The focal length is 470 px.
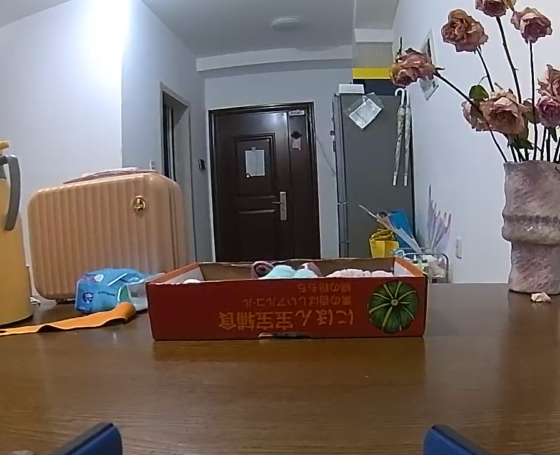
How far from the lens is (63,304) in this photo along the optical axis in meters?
0.861

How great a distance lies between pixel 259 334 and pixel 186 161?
14.041ft

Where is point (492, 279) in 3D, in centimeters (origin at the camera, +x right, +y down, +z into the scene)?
(80.4, 17.1, 162.5)

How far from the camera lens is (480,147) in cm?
174.8

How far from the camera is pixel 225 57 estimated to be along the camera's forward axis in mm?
4962

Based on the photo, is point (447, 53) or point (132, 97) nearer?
point (447, 53)

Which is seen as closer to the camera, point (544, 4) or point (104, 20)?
point (544, 4)

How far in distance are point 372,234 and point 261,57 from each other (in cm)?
275.7

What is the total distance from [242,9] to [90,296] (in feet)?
12.290

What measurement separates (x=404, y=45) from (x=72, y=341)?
10.939 ft

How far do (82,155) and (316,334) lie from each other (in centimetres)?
301.8

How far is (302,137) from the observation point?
5182mm

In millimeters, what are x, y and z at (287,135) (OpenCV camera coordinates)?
(88, -1040, 5201)

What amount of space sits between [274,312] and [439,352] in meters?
0.189

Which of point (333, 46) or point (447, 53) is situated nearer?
point (447, 53)

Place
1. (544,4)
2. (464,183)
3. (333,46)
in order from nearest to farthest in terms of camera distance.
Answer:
(544,4) → (464,183) → (333,46)

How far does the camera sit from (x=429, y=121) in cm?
267.5

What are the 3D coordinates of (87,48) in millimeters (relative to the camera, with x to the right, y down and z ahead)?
(-1400, -1395, 3093)

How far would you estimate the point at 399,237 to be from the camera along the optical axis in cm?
290.4

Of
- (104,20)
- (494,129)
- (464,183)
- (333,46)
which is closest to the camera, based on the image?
(494,129)

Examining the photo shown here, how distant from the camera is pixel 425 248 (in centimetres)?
291.2

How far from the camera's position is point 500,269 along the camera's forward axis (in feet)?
5.041

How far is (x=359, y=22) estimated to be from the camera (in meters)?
3.786
